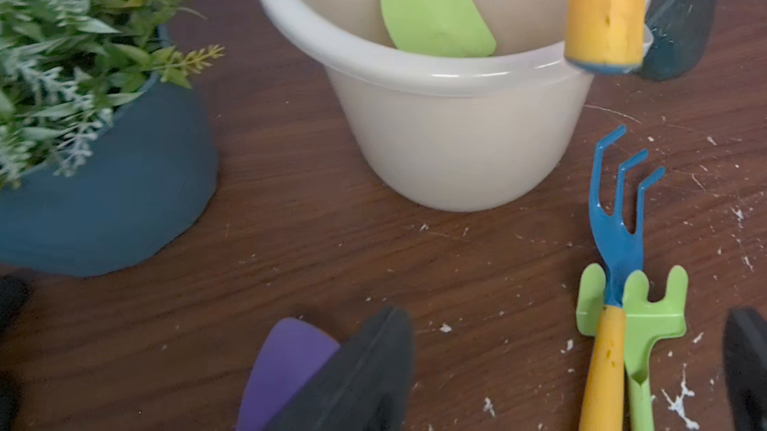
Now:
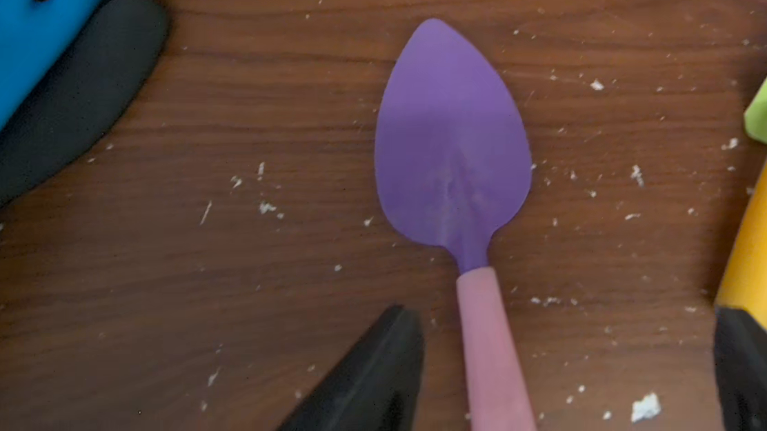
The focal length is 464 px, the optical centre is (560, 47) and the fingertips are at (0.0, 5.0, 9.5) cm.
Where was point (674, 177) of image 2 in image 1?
[522, 397]
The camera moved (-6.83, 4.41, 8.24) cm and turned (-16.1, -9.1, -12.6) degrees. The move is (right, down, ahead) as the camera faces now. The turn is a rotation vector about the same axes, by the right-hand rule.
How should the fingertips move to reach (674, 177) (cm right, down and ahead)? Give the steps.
Match in image 1: (522, 397)
Lens distortion: small
With the camera's turn undone = (522, 397) rotated by (16.1, 9.1, 12.6) degrees = (545, 217)
Shift in x = 545 - 674 = -129 px
Pixels from centre = 545 - 560 = -15 px
Depth = (focal length × move right - pixels from centre × move ahead) / shift = (464 × (-6.83) - (-15) × 8.24) / (-129) = (-3169.12 - (-123.6)) / (-129) = -3045.52 / (-129) = 23.6 cm
Right of the camera ≈ 5.8 cm
Down from the camera ≈ 6.2 cm
Offset = (right, down, depth) - fingertips = (5.8, 6.2, 23.6) - (0.0, 5.0, 9.5) = (5.8, 1.2, 14.1) cm
Would closing now pinch that exact spot? no
